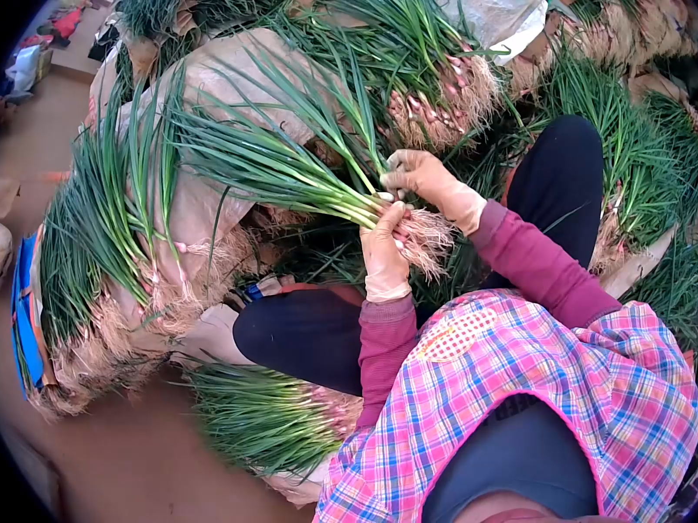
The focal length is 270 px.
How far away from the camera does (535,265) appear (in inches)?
11.89

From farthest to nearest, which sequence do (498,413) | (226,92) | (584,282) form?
(226,92), (584,282), (498,413)

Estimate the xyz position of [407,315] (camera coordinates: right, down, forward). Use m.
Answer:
(0.082, 0.078, 0.371)

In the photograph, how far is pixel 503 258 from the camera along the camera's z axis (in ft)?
1.100

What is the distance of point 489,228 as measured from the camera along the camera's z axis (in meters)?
0.323

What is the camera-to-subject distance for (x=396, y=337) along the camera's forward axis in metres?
0.360

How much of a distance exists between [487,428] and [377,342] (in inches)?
8.16

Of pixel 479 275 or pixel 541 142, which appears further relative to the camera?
pixel 479 275

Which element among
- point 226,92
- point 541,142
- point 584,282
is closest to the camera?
point 584,282

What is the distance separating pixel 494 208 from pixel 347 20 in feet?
1.741

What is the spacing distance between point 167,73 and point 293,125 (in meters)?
0.458

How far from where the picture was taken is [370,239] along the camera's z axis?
37.0 centimetres

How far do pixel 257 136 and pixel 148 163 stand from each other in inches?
9.95

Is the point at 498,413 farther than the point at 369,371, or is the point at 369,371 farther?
the point at 369,371

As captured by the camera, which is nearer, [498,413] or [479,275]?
[498,413]

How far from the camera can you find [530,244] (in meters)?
0.305

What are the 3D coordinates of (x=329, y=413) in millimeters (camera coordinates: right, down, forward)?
(-55, 380, 592)

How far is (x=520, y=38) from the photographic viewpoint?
1.007ft

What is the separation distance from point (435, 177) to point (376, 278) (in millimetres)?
163

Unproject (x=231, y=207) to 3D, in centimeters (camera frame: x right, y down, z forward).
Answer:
(-23.6, -10.5, 49.1)

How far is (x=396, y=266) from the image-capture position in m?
0.372

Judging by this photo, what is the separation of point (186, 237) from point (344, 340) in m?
0.344

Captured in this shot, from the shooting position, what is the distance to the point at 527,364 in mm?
194
